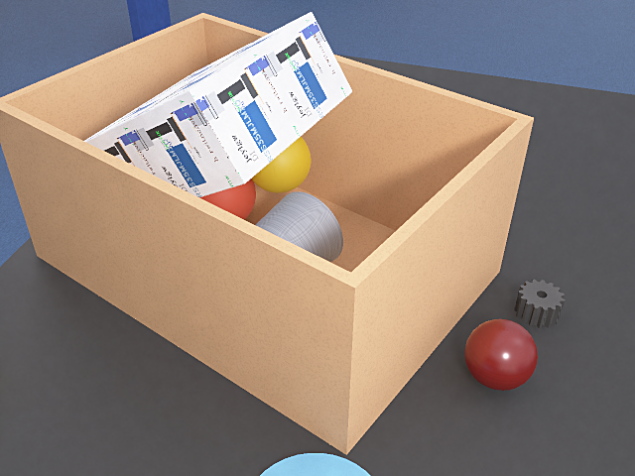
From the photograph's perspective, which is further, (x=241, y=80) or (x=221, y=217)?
(x=241, y=80)

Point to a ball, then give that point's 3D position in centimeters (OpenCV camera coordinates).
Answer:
(501,354), at (14.1, 8.9, 53.5)

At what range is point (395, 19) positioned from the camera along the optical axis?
10.208 feet

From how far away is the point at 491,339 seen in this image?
541mm

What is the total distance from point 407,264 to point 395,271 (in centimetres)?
1.6

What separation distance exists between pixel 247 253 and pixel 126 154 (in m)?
0.17

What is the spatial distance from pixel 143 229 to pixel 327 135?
25.3 cm

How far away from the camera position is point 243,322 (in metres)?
0.52

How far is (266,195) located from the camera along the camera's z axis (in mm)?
777

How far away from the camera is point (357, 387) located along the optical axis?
0.48 m

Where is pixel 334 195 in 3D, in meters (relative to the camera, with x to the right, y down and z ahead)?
(0.019, -0.046, 0.759)

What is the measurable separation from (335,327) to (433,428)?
15.1 centimetres

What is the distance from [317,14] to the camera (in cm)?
315.3

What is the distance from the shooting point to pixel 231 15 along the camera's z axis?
314.0cm

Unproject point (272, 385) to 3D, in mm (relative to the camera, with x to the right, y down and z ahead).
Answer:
(-35, 113, 537)

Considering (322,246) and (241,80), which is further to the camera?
(322,246)

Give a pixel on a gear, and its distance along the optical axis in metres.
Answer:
(539, 303), 0.615 metres

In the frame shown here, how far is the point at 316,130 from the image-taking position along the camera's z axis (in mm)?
726

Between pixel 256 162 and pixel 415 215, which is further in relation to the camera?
pixel 256 162
